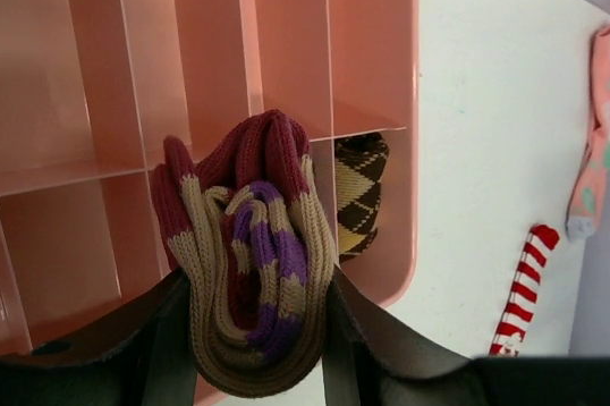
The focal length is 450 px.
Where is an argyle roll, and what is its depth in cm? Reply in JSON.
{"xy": [357, 184], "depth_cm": 28.5}
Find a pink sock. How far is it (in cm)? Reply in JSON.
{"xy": [600, 134], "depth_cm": 77.1}
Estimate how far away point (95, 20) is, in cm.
20.5
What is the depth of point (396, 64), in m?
0.292
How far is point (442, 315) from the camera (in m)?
0.535
